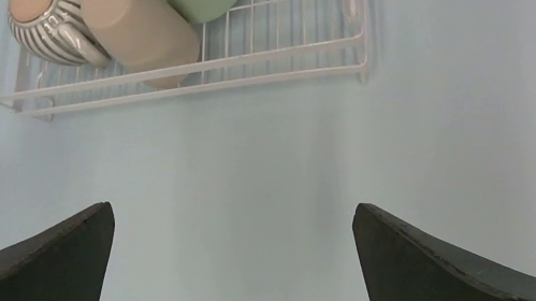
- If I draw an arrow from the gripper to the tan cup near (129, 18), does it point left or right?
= left
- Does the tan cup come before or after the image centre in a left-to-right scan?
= before
